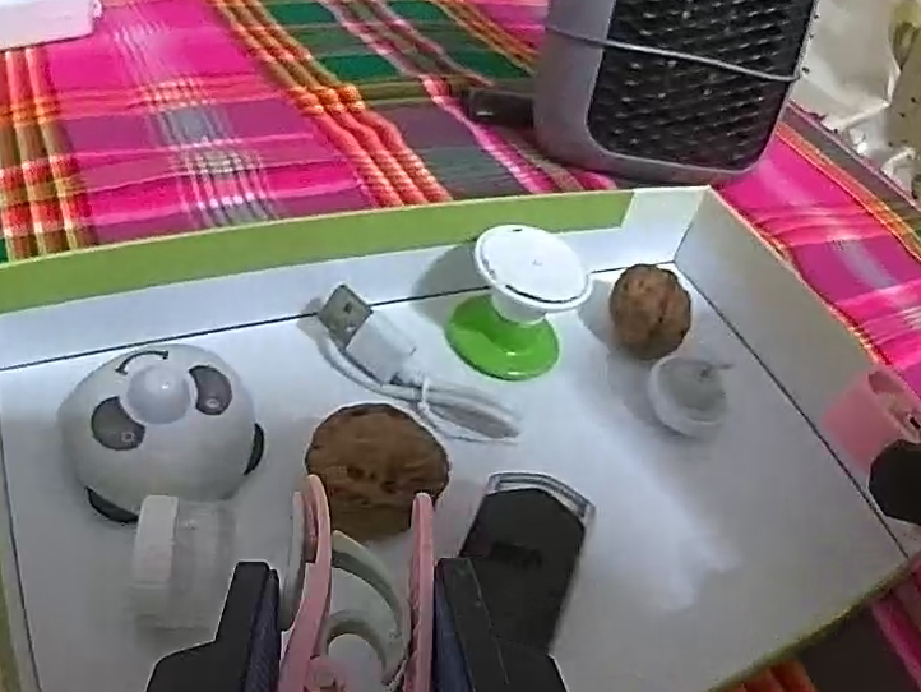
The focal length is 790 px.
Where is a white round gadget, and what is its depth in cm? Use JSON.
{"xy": [162, 423], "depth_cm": 17.0}
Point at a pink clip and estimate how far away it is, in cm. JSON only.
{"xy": [878, 411], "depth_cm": 15.8}
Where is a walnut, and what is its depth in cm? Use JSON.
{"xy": [652, 303], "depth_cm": 22.3}
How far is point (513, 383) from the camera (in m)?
0.220
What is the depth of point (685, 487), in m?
0.204
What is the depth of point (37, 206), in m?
0.245
